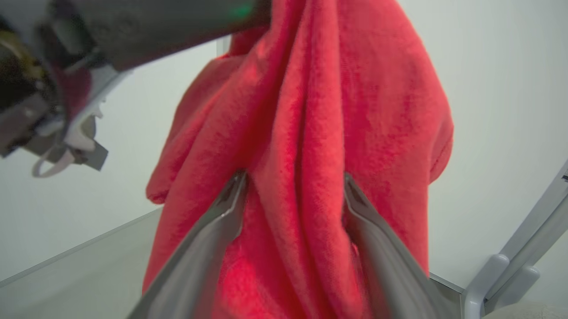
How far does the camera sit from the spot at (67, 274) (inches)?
Approximately 22.9 in.
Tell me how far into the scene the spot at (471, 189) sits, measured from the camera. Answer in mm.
I'd say 531 mm.
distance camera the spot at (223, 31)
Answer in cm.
7.2 cm from the camera.
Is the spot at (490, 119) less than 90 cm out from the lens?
yep
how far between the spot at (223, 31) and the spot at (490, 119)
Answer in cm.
It's about 63.2 cm.
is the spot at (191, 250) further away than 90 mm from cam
nope
